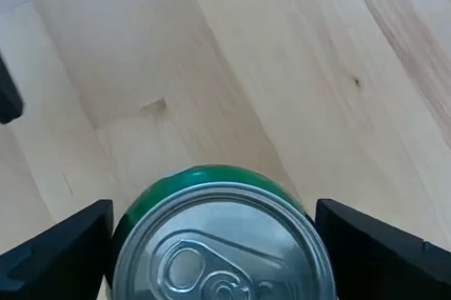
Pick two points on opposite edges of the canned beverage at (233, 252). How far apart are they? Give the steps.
True size: about 5.5 cm
Edges: (113, 252), (326, 252)
Size in pixels = 326 - 113 = 213 px
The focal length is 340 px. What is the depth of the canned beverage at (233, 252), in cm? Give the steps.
Distance = focal length * true size / size in pixels = 340 * 5.5 / 213 = 8.8 cm
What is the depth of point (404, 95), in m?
0.205
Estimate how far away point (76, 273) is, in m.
0.079
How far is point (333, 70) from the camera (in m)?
0.209
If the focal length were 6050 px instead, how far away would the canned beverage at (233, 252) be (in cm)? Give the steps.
Distance = focal length * true size / size in pixels = 6050 * 5.5 / 213 = 156.2 cm
